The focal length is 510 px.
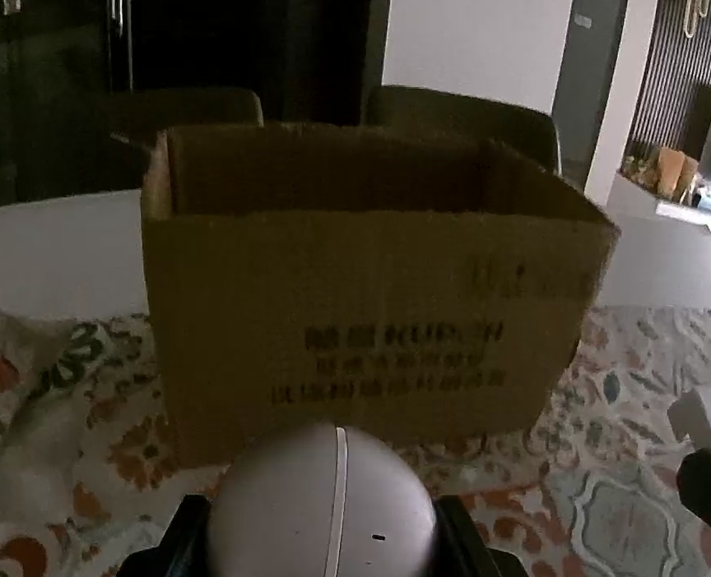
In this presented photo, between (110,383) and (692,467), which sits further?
(110,383)

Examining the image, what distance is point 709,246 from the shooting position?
0.742 metres

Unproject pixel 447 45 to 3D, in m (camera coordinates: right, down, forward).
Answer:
(0.277, -0.735, 1.377)

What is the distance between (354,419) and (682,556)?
22.8cm

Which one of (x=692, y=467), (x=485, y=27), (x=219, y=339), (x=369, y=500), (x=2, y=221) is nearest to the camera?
(x=369, y=500)

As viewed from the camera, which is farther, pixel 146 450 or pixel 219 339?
pixel 146 450

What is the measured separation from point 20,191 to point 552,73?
177.8 centimetres

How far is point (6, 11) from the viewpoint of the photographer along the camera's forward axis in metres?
1.081

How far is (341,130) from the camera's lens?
322mm

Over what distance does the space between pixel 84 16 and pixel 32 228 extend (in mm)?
1082

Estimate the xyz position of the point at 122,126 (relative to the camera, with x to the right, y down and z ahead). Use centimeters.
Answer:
(-31.8, -23.9, 63.4)

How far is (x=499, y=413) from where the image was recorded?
0.296m

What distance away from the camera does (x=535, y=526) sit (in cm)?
25.0

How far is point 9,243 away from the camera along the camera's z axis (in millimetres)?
471

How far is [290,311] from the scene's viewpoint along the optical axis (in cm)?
21.5

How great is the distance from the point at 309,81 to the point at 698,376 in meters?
1.436

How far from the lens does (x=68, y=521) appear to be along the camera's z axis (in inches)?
8.48

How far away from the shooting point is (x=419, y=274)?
0.723ft

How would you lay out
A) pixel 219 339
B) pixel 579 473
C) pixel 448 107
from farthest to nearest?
pixel 448 107 > pixel 579 473 > pixel 219 339

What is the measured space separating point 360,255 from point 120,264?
0.323 meters

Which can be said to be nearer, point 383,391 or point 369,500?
point 369,500

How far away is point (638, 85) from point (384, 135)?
280.8 cm

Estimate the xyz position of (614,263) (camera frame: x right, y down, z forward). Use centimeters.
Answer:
(32.4, -4.3, 57.9)
